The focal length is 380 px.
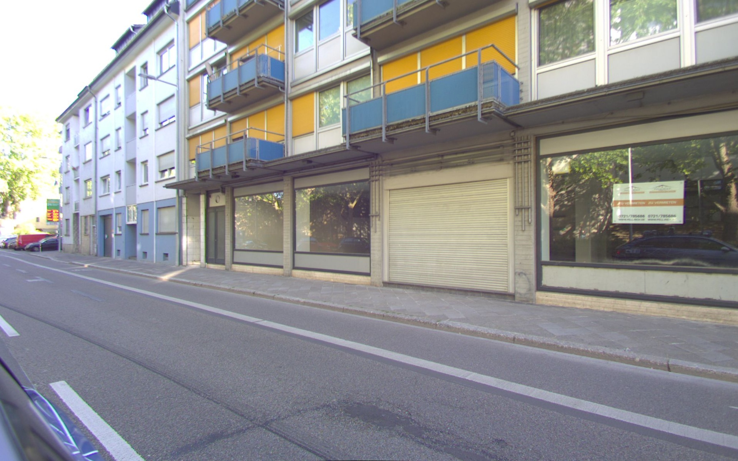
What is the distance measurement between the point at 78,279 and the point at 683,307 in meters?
18.5

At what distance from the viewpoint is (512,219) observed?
8165 mm

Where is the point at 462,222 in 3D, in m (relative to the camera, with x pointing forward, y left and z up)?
(8.96, -2.32, 0.16)

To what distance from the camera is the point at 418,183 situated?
32.0ft

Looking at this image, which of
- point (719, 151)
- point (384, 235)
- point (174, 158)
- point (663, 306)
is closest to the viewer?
point (663, 306)

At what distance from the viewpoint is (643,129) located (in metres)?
6.66

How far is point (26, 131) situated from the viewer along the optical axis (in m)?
74.3

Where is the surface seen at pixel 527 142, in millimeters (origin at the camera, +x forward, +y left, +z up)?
(7871, -3377, 1730)

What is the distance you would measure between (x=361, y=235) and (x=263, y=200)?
22.0ft

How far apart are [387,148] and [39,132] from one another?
92.9 meters

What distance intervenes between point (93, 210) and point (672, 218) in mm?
34723

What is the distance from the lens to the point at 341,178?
38.0ft

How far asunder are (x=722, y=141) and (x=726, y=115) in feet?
2.87

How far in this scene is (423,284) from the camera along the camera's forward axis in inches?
380

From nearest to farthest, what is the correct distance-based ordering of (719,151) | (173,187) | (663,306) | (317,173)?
(663,306), (719,151), (317,173), (173,187)

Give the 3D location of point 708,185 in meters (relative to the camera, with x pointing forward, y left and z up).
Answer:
(12.51, -11.26, 1.38)

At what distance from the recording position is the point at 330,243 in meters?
19.9

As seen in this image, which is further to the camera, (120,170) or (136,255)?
(120,170)

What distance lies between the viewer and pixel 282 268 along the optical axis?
13548 mm

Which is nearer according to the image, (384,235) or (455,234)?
(455,234)

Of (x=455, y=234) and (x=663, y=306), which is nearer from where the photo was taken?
(x=663, y=306)

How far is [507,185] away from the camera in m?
8.26

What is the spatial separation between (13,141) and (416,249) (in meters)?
95.8
